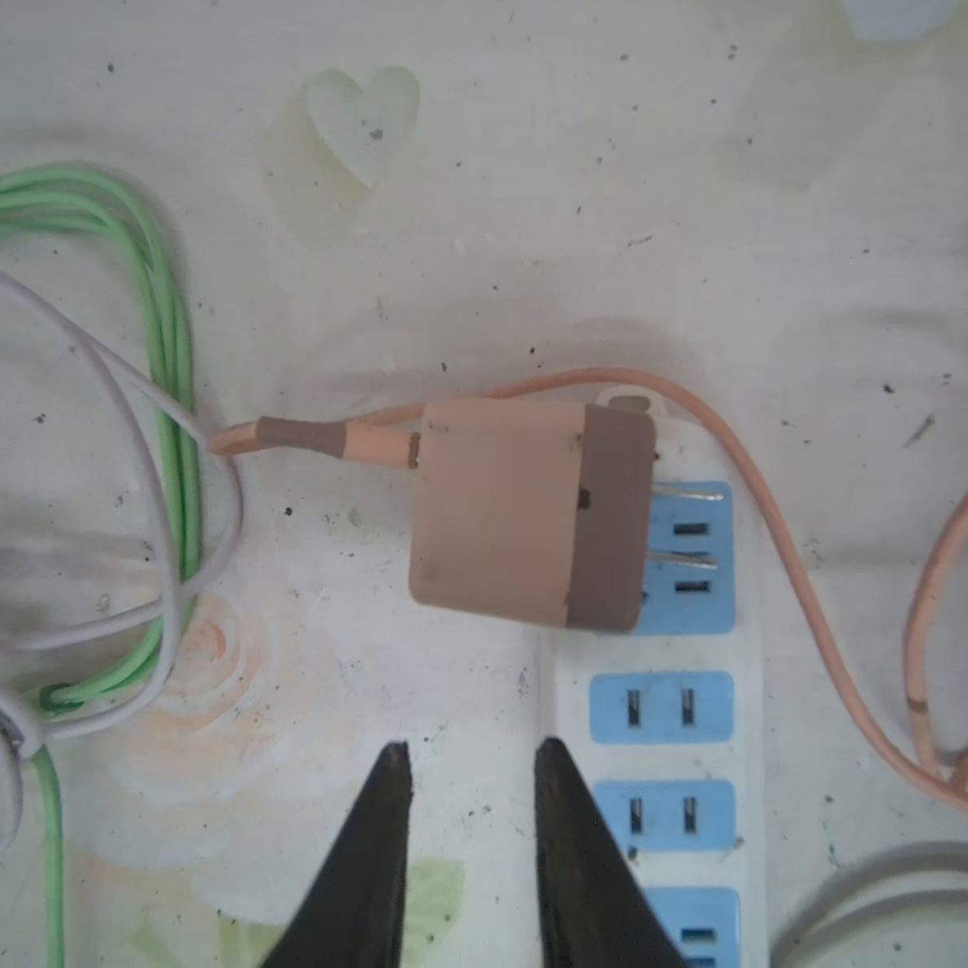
Prompt: Suppose someone mistakenly exchanged the positions of the pink plug at pixel x=525, y=511 and the socket at pixel x=721, y=615. Would the pink plug at pixel x=525, y=511 end up on the right or left of the socket at pixel x=721, y=615 from this camera's view?
Response: right

Prompt: Which way, left or right, would the power strip at pixel x=749, y=736 travel in the picture if someone kicked it straight away from the pink plug at pixel x=525, y=511?
Response: right

Prompt: From the camera's view, which way should the gripper move to get away from the power strip at pixel x=749, y=736: left or right?
Response: left

Prompt: Relative to the socket at pixel x=721, y=615, does the gripper go away from or toward it when sliding slightly right in the camera's view?
Response: toward

